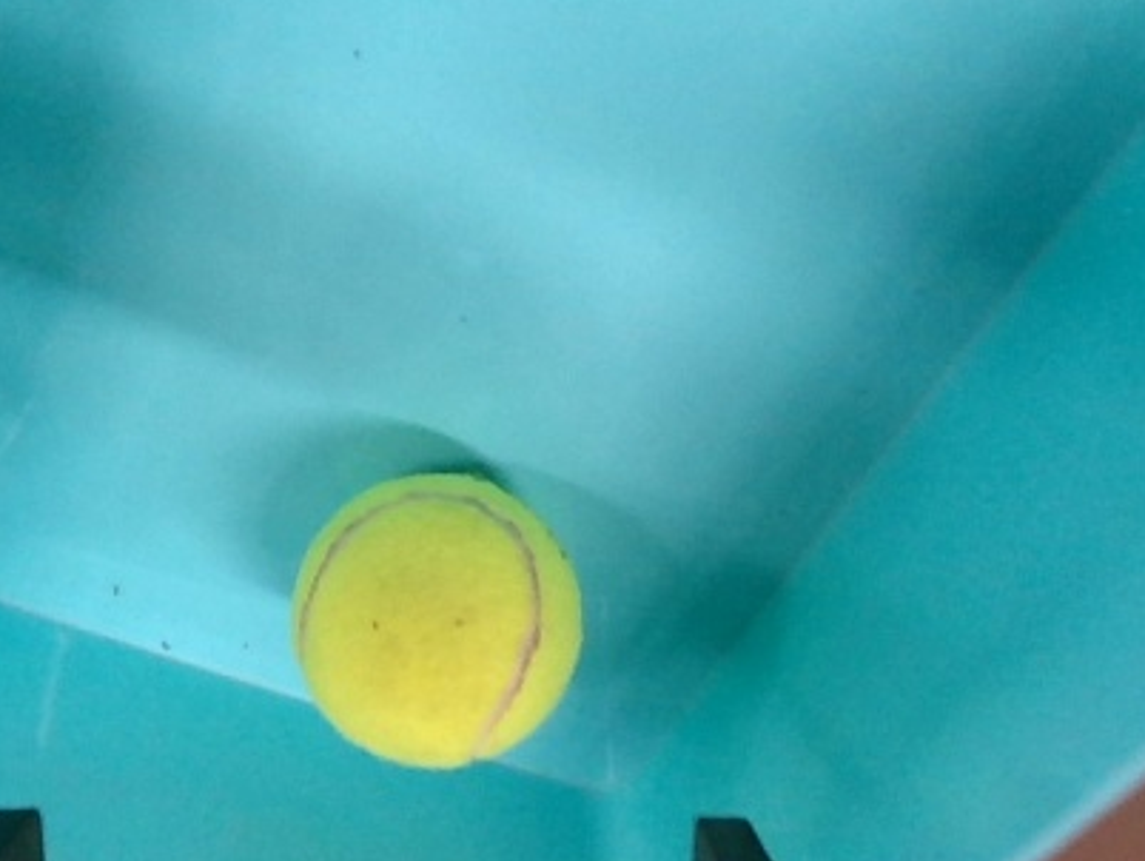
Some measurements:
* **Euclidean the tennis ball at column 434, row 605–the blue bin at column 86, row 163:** 11.3 cm
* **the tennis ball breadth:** 5.9 cm
